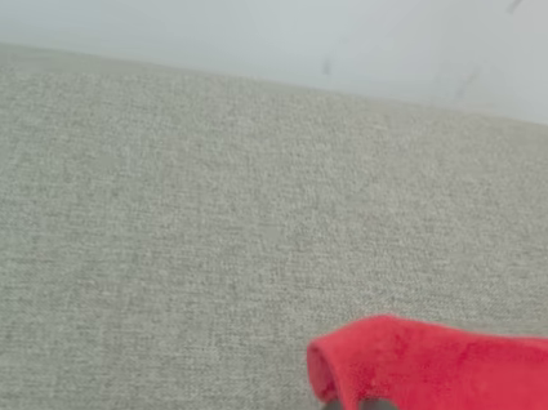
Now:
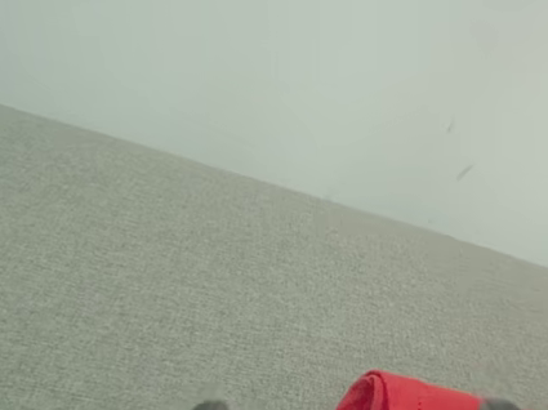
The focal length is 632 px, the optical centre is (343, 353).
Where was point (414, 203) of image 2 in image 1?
[457, 52]
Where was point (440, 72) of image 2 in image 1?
out of view
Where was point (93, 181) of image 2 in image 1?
out of view
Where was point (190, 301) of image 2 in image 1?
out of view
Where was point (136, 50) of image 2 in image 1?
out of view
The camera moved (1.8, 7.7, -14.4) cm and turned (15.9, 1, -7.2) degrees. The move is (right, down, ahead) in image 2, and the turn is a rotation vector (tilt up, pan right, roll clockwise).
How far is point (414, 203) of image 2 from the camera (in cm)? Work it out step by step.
Match in image 1: (457, 52)
Lens distortion: small
Corrected for the turn = (457, 52) rotated by (-15.9, -1, 7.2) degrees = (460, 261)
Parallax in y = 261 - 203 = 58 px
Pixels from centre = 261 - 353 = -92 px
Depth = (focal length * move down - pixels from centre * move ahead) / parallax = (632 * 7.7 - (-92) * (-14.4)) / 58 = (4866.4 - 1324.8) / 58 = 3541.6 / 58 = 61.1 cm
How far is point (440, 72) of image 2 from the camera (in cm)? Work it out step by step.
Match in image 1: out of view, so can't triangulate
Depth ≈ 54.7 cm
